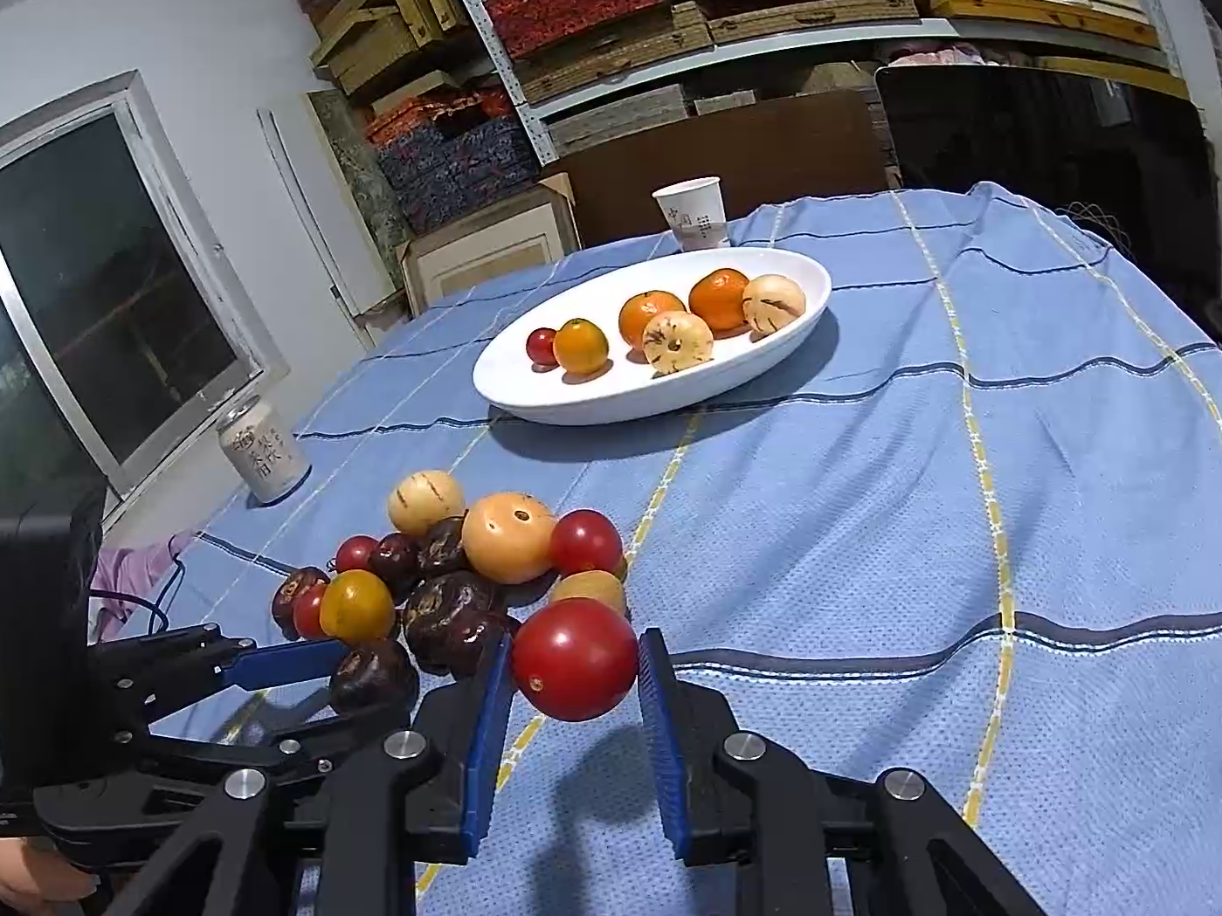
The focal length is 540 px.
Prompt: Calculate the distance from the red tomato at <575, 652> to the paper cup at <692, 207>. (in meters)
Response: 0.504

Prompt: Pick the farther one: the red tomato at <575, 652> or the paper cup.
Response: paper cup

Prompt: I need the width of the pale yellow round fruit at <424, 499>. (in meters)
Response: 0.040

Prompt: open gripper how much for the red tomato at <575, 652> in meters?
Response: 0.028

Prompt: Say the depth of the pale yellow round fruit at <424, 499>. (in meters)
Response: 0.267

